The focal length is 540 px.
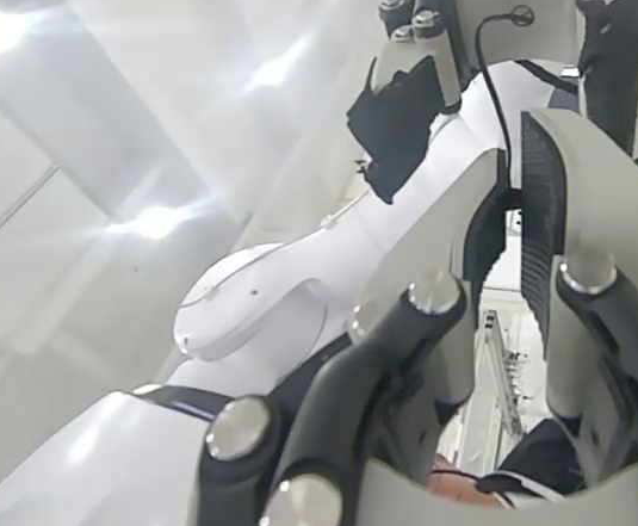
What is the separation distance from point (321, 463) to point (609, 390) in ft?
0.137

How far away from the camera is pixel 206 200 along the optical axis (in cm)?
548.7

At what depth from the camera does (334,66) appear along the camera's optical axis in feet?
19.901

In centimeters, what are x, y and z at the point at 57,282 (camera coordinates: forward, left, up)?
(488.6, 174.3, -4.5)

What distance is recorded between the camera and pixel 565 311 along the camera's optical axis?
8.2 centimetres

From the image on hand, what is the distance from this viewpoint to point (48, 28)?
4.327m

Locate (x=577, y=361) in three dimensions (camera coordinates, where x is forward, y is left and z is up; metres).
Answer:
(0.085, -0.042, -0.017)

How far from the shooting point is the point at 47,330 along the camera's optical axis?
4.868 metres

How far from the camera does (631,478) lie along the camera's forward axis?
6.2cm

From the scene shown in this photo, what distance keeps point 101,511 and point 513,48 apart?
1.264 ft

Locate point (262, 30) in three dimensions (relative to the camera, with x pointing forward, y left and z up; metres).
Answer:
(5.304, 0.545, 2.255)

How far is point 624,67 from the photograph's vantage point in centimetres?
12.9

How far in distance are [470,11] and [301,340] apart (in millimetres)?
449

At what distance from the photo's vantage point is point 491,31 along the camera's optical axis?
0.169 m

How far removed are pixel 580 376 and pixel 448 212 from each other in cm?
3.8

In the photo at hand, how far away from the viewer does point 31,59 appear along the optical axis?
4.331 m

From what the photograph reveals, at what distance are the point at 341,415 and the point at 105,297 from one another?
5.243m

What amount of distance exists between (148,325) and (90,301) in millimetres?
551
